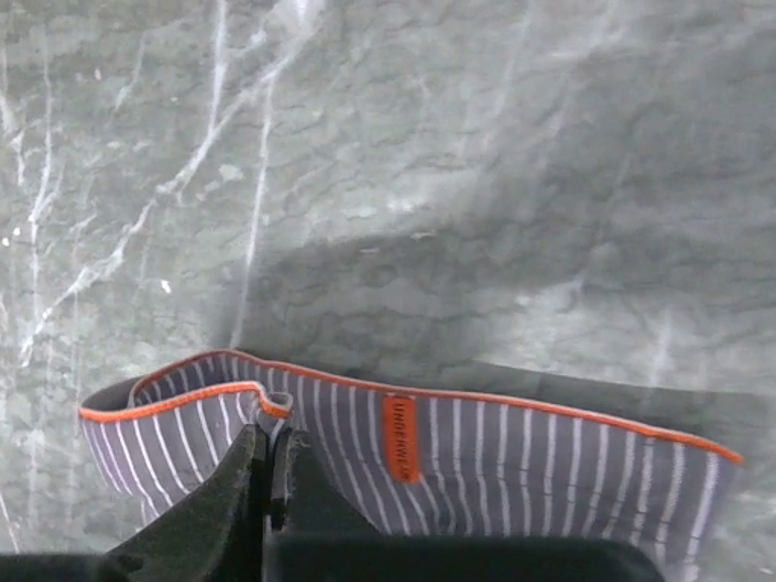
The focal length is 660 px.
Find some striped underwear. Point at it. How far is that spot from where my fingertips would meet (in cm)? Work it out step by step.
Where the fingertips would meet: at (281, 443), depth: about 14.9 cm
Striped underwear: at (453, 462), depth: about 19.2 cm
Ahead = object depth - fingertip depth = 19.2 - 14.9 = 4.3 cm
Right of the fingertips: about 4.8 cm
Down from the fingertips: about 1.1 cm
Distance = sqrt(ahead^2 + right^2 + down^2) = sqrt(4.3^2 + 4.8^2 + 1.1^2) = 6.5 cm
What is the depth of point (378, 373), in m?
0.206
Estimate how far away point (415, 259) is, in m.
0.186
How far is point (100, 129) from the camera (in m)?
0.232
